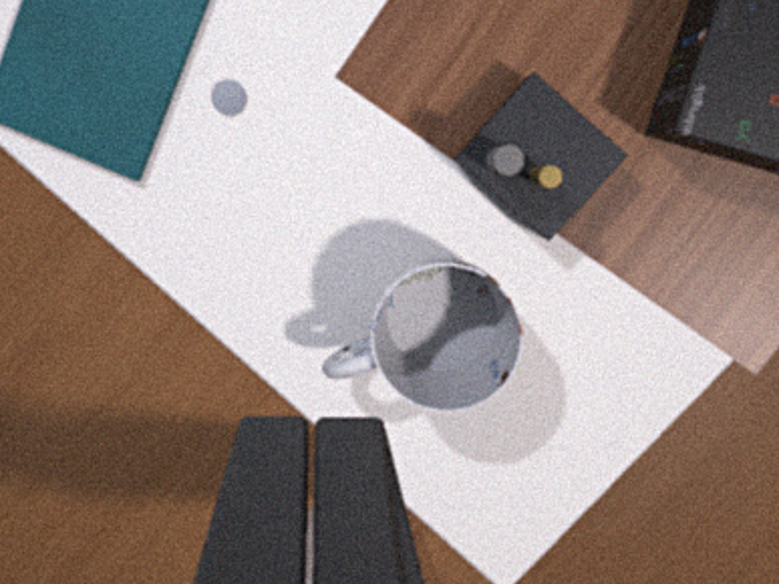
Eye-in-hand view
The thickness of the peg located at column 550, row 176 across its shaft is 0.4 inches.
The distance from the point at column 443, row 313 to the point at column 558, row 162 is 4.2 inches.
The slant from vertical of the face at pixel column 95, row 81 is 90°.
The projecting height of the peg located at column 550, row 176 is 1.5 inches.
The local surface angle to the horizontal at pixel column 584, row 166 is 0°.
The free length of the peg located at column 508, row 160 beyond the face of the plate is 1.7 inches.
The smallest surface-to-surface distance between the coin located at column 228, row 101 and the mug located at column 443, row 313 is 5.1 inches.
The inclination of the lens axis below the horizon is 82°.
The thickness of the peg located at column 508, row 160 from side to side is 0.6 inches.
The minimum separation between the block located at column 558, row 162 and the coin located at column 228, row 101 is 4.8 inches.
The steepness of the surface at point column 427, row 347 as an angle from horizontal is 0°.
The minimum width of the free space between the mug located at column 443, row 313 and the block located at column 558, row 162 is 1.3 inches.
